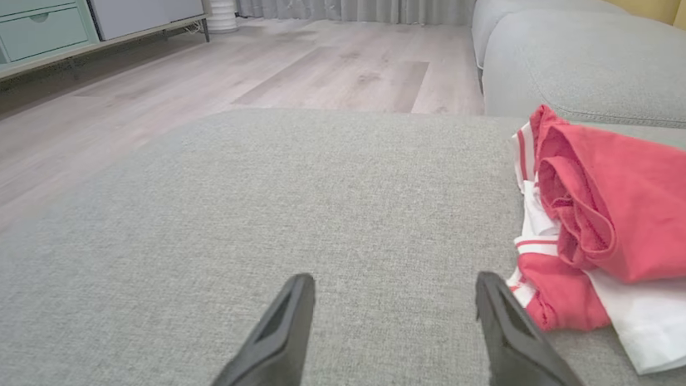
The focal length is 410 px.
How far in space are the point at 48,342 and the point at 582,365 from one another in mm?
239

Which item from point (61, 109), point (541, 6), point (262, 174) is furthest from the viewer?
point (61, 109)

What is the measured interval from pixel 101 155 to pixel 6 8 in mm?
776

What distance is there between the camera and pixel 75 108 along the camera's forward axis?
1.712 m

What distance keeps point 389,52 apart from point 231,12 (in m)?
1.274

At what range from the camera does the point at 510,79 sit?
0.870 metres

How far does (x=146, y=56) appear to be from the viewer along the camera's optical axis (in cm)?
248.0

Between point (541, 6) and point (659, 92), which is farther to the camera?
point (541, 6)

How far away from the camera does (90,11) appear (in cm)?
194.8

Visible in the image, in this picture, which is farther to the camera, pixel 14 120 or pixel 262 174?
pixel 14 120

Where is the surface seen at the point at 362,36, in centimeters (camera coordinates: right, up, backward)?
(14.3, 105.0, -292.6)

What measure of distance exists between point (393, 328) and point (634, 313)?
10.6cm

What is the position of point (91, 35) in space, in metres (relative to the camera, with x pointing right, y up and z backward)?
(-1.069, 0.667, -1.957)

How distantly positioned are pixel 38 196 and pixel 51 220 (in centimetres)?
98.9

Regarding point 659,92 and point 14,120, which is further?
point 14,120

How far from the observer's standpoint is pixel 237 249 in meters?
0.237

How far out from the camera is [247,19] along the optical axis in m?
3.654

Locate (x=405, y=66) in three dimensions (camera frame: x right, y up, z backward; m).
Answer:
(0.327, 0.641, -2.173)

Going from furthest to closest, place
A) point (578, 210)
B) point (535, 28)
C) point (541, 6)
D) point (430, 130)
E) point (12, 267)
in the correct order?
point (541, 6) > point (535, 28) > point (430, 130) > point (12, 267) > point (578, 210)

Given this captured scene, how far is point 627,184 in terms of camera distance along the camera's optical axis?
18.8 centimetres

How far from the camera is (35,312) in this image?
21.0cm

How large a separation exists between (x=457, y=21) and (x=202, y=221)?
11.360ft

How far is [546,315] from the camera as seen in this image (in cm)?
16.2
